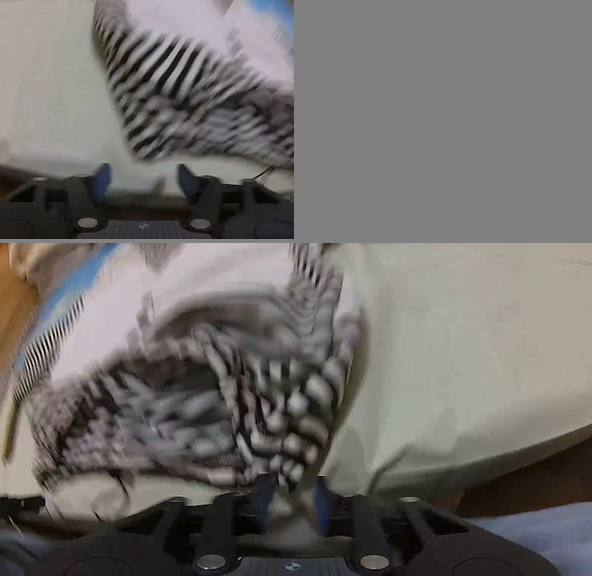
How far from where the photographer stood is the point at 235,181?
230 mm

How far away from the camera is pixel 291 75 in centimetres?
41.6

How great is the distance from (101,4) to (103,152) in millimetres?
233

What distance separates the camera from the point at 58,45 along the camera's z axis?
23.0 centimetres

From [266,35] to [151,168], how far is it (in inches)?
19.47

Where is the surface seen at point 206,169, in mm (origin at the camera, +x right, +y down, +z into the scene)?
(73, 62, 223)

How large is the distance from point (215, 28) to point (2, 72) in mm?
375

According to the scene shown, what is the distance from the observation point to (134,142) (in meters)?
0.208

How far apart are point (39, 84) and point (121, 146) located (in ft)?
0.408

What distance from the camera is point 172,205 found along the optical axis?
0.636 ft

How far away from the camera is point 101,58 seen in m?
0.241

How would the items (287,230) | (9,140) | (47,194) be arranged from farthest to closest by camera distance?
(9,140), (47,194), (287,230)

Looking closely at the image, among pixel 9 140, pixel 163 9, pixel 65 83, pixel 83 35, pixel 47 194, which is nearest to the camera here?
pixel 47 194

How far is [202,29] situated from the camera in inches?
12.28

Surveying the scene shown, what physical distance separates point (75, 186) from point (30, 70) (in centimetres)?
18.9

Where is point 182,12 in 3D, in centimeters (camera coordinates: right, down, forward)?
(6.4, -19.3, 30.3)

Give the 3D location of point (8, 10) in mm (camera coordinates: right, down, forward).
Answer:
(-239, -191, 226)

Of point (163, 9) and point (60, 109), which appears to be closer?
point (60, 109)

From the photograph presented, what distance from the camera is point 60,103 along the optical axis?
0.664 feet

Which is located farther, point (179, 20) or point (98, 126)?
point (179, 20)

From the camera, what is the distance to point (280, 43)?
0.487 meters

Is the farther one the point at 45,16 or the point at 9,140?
the point at 45,16

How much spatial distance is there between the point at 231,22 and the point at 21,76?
41.8 cm
